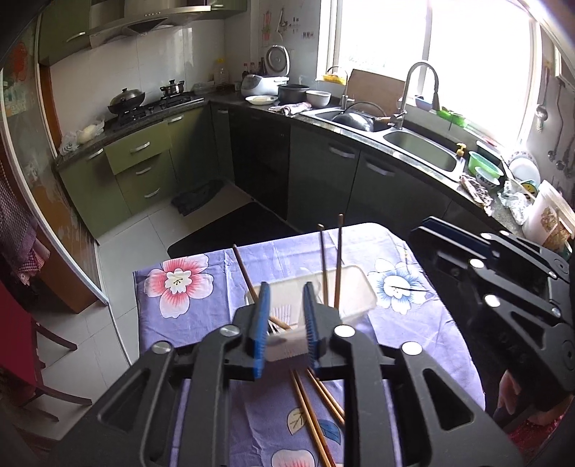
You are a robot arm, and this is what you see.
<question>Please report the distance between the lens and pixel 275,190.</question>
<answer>Roughly 57in.</answer>
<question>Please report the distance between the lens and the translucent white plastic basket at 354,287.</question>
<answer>Roughly 10in.</answer>
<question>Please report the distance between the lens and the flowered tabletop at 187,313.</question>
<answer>Roughly 15in.</answer>
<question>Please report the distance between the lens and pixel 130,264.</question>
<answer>Roughly 51in.</answer>
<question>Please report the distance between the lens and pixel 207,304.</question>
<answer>Roughly 16in.</answer>
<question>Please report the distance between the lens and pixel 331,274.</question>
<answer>Roughly 10in.</answer>
